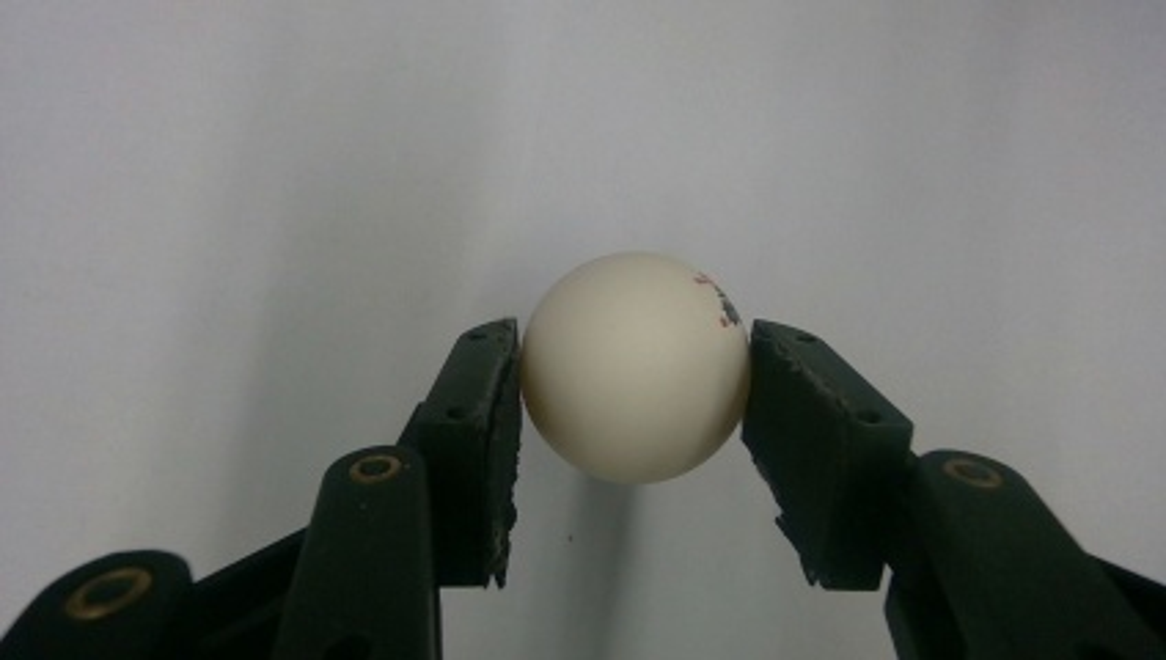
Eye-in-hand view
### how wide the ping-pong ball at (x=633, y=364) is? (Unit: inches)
1.3 inches

